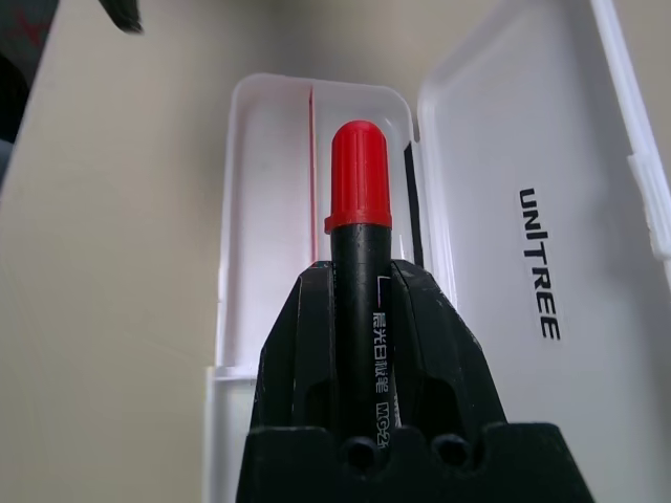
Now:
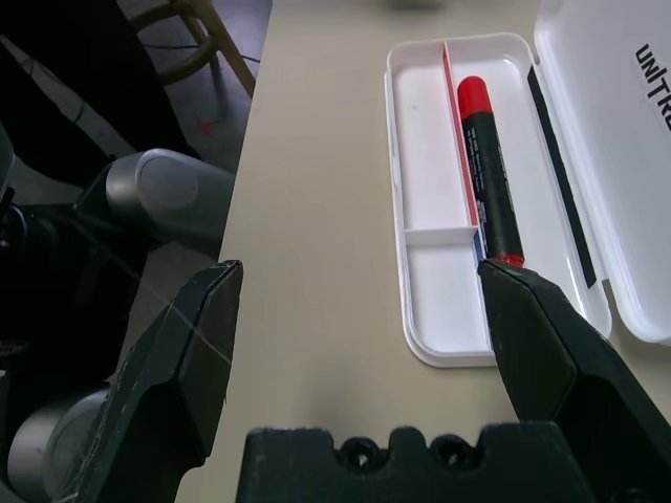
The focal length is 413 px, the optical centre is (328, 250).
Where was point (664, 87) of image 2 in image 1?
[541, 254]
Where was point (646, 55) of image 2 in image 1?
[530, 201]
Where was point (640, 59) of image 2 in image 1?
[523, 202]
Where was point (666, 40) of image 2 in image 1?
[552, 198]
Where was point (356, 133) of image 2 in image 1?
[180, 196]
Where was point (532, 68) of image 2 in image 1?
[410, 144]
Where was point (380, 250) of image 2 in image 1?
[190, 385]
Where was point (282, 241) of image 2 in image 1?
[47, 364]
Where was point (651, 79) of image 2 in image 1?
[531, 235]
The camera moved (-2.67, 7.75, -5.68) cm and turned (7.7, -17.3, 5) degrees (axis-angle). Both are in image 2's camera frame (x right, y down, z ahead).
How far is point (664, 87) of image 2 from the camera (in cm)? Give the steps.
Match in image 1: (541, 254)
Lens distortion: small
With the camera's turn undone = (541, 254) rotated by (-7.7, 17.3, -5) degrees = (740, 288)
Parallax in y = 288 - 87 = 201 px
Pixels from centre = 288 - 250 = 38 px
Depth = (focal length * move down - pixels from centre * move ahead) / parallax = (413 * 7.75 - 38 * (-5.68)) / 201 = (3200.75 - (-215.84)) / 201 = 3416.59 / 201 = 17.0 cm
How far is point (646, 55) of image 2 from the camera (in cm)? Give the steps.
Match in image 1: (530, 201)
Lens distortion: small
With the camera's turn undone = (530, 201) rotated by (-7.7, 17.3, -5) degrees = (710, 225)
Parallax in y = 225 - 55 = 170 px
Pixels from centre = 225 - 250 = -25 px
Depth = (focal length * move down - pixels from centre * move ahead) / parallax = (413 * 7.75 - (-25) * (-5.68)) / 170 = (3200.75 - 142) / 170 = 3058.75 / 170 = 18.0 cm
